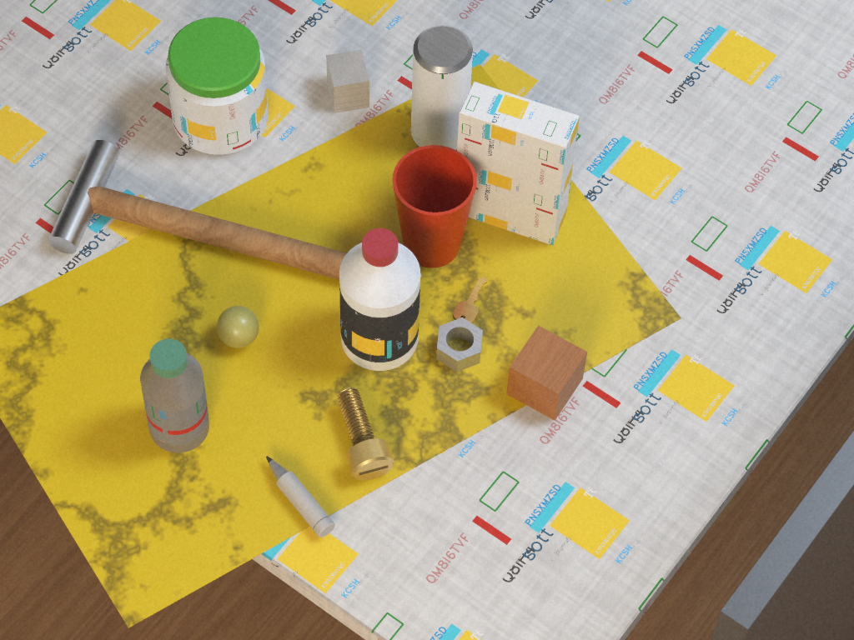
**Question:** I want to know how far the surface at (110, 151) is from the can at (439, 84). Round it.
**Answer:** 1 foot

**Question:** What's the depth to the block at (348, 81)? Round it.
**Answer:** 7 feet

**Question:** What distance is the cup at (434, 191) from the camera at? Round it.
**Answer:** 7 feet

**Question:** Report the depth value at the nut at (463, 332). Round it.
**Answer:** 7 feet

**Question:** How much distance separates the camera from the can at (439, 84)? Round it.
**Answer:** 7 feet

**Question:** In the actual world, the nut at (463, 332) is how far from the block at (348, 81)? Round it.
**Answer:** 1 foot

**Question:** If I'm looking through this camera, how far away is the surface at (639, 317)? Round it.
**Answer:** 7 feet

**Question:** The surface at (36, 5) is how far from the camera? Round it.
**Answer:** 7 feet

